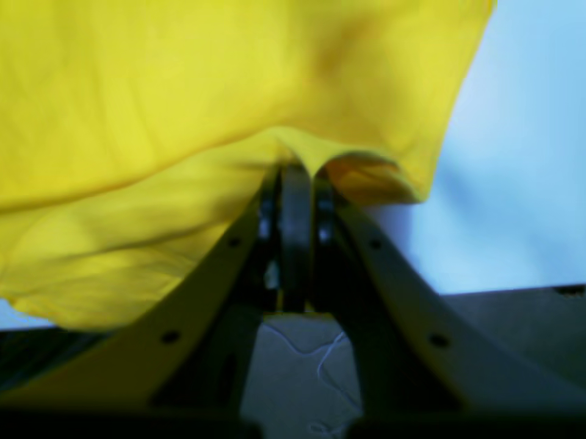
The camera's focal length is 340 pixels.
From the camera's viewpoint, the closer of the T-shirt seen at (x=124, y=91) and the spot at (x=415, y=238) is the T-shirt seen at (x=124, y=91).
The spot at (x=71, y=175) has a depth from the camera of 0.16 m.
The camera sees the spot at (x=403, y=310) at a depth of 0.06 m.
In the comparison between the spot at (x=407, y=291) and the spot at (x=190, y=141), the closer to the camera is the spot at (x=407, y=291).
